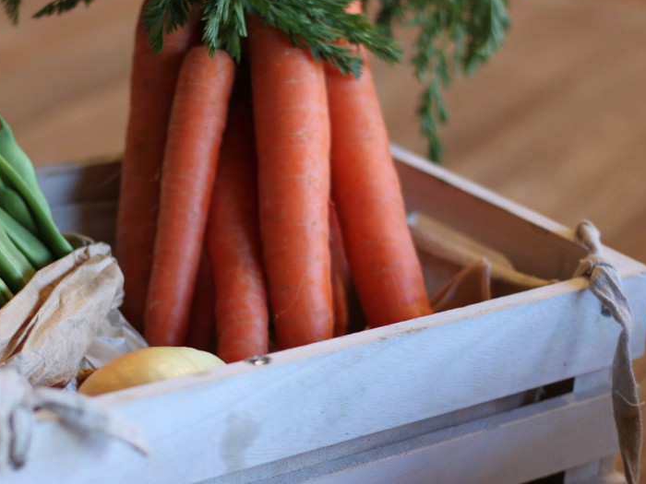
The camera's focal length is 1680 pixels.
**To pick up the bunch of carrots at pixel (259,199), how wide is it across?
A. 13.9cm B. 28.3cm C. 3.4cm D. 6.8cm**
A

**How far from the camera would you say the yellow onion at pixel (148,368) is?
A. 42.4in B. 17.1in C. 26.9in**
C

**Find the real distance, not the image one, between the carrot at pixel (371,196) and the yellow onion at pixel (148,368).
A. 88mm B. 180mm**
B

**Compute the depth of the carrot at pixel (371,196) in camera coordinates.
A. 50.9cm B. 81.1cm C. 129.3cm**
B

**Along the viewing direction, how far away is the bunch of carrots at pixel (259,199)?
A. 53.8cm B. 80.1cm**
B

